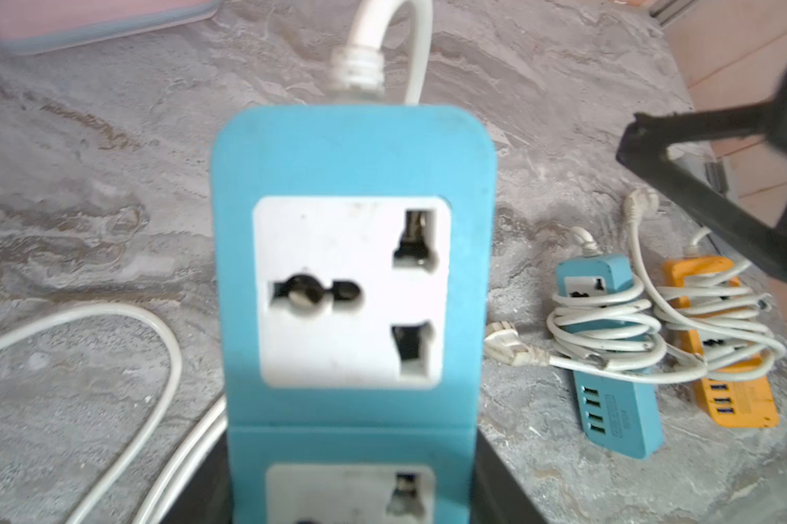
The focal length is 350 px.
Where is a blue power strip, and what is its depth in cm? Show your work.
Position in the image: (349, 152)
Edge pixels: (220, 314), (484, 314)
Size in pixels = 484 - 220 = 264 px
Real size ≈ 4.9 cm
Distance = focal length × real size / size in pixels = 350 × 4.9 / 264 = 6.5 cm
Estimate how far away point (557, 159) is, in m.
0.409
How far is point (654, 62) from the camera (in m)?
0.537
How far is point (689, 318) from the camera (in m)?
0.347
